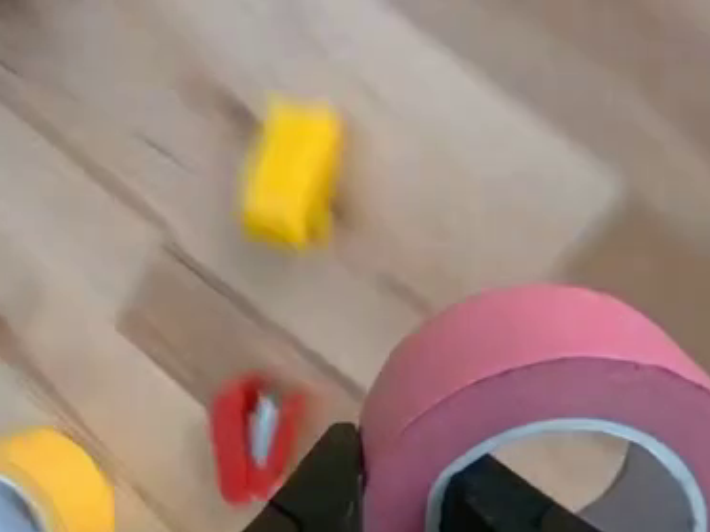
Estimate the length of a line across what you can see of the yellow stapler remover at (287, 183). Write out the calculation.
Actual size ≈ 4.0 cm
Edges: (281, 248), (297, 100)
Size in pixels = sqrt((297 - 281)^2 + (248 - 100)^2) = 149 px
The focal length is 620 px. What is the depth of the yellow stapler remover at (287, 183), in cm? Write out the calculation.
Distance = focal length * actual size / size in pixels = 620 * 4.0 / 149 = 16.6 cm
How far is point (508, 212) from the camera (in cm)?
16.8
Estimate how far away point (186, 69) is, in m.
0.19
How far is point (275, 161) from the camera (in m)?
0.16
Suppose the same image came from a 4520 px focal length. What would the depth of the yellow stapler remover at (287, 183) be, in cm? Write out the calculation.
Distance = focal length * actual size / size in pixels = 4520 * 4.0 / 149 = 121.3 cm
